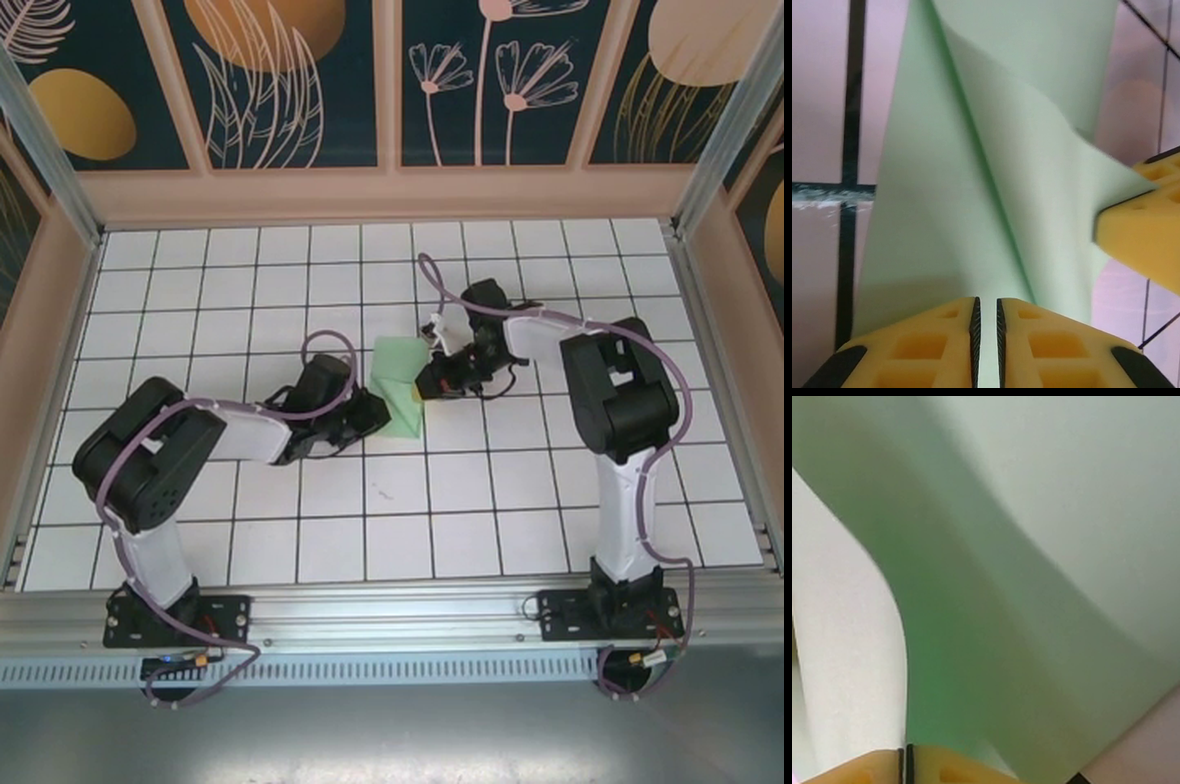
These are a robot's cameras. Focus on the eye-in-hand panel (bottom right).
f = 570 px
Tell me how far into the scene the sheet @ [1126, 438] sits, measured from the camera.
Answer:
Roughly 81 millimeters from the viewpoint.
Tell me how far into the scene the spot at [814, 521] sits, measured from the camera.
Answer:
Roughly 105 millimeters from the viewpoint.
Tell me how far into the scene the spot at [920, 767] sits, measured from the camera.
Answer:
Roughly 82 millimeters from the viewpoint.
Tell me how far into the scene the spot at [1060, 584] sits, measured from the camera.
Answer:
Roughly 91 millimeters from the viewpoint.
